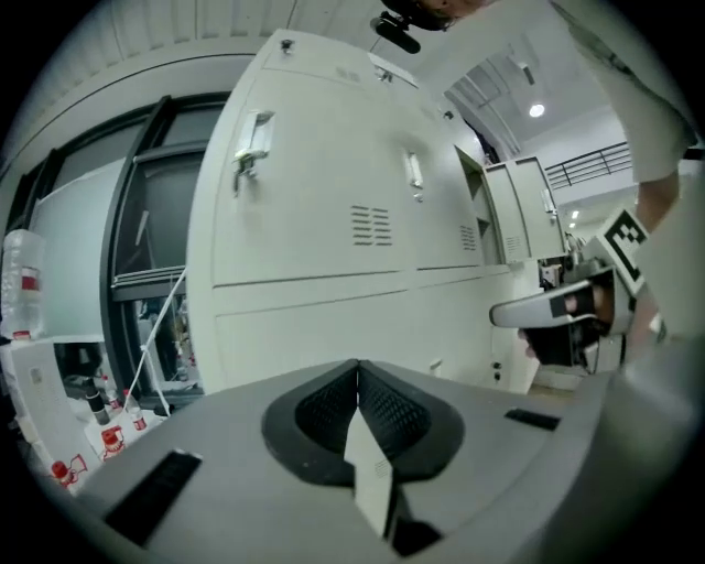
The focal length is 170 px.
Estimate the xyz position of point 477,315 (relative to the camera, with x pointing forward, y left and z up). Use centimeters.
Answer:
(37.6, -32.1, -9.1)

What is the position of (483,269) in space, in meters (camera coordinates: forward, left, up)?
(0.404, -0.362, 0.033)

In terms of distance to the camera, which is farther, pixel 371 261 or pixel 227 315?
pixel 371 261

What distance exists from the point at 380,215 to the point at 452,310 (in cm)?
24.6

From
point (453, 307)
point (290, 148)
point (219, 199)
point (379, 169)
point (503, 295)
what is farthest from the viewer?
point (503, 295)

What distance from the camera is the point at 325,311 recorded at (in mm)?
204

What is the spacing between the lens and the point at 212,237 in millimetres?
148

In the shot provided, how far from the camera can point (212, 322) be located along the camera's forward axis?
5.67 inches

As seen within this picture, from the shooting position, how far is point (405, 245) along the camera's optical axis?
0.272 meters

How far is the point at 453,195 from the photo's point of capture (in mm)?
363

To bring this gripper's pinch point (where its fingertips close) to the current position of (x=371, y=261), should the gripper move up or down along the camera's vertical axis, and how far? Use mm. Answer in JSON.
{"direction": "up", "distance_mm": 82}

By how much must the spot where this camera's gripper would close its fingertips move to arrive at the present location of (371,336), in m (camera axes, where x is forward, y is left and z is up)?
(0.122, -0.016, -0.027)

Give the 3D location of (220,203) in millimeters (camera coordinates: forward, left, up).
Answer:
(153, 157, 91)

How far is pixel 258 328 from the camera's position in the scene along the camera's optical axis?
16.7cm

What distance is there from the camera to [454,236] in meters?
0.344

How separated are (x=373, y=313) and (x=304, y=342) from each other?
10.3cm

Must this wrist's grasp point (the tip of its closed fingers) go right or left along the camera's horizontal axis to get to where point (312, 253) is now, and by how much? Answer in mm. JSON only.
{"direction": "left", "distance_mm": 61}

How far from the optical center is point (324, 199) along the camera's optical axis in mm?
212

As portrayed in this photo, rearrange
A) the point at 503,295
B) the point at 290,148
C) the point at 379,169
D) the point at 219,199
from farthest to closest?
1. the point at 503,295
2. the point at 379,169
3. the point at 290,148
4. the point at 219,199

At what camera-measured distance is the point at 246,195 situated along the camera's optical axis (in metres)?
0.166

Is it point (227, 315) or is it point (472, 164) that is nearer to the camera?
point (227, 315)

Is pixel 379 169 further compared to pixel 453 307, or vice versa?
pixel 453 307

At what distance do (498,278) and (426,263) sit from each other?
1.289ft

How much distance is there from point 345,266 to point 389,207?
0.429 ft

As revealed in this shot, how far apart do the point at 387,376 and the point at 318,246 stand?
168 millimetres

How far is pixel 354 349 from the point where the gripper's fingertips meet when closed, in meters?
0.117

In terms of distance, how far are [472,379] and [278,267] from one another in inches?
21.00
